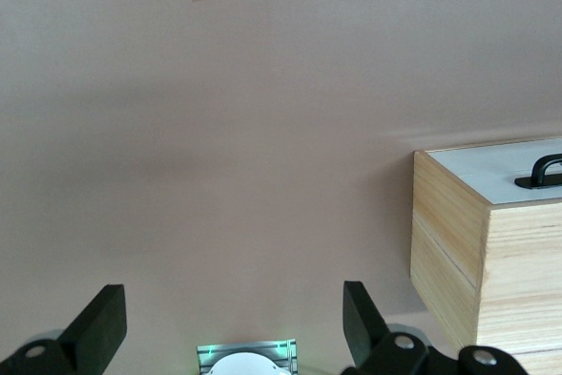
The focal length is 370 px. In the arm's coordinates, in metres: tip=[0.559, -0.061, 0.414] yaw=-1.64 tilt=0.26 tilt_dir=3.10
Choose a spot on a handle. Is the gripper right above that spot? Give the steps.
Handle: at (537, 179)
Where the gripper would land: (249, 97)
Error right in the image ≈ 0.343 m
Error up in the image ≈ -0.073 m
Image right, in the arm's axes = (cos(yaw), sin(yaw)) = (cos(-1.64), sin(-1.64)) = (-0.069, -0.998)
Image up, in the arm's axes = (-sin(yaw), cos(yaw)) = (0.998, -0.069)
Move = error right × image right + error up × image up = 0.343 × (-0.069, -0.998) + (-0.073) × (0.998, -0.069) = (-0.097, -0.337) m
Goal = tip + move = (0.559, -0.061) + (-0.097, -0.337) = (0.462, -0.398) m
Distance to move = √((-0.097)² + (-0.337)²) = 0.351 m
Lined up (within 0.02 m)? 0.351 ≥ 0.02, so no
